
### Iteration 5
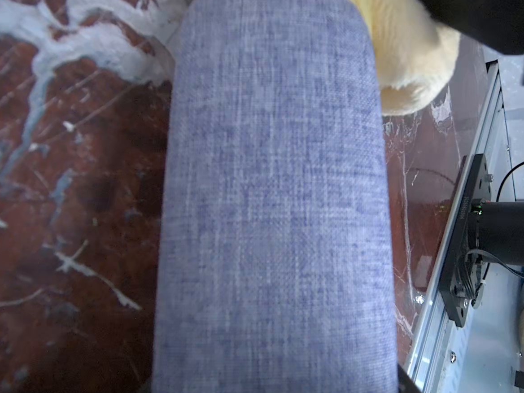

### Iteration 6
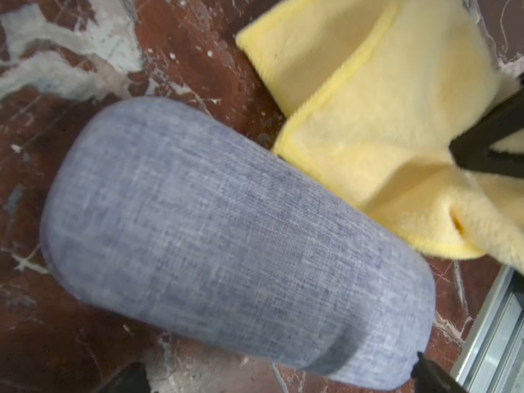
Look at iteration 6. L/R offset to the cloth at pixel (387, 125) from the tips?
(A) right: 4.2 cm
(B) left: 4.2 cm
(A)
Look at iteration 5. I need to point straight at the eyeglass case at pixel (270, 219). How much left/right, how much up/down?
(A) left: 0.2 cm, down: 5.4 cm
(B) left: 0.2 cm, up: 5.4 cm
(B)
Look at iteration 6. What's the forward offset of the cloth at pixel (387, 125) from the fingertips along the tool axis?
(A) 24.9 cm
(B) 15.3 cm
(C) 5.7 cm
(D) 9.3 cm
(C)
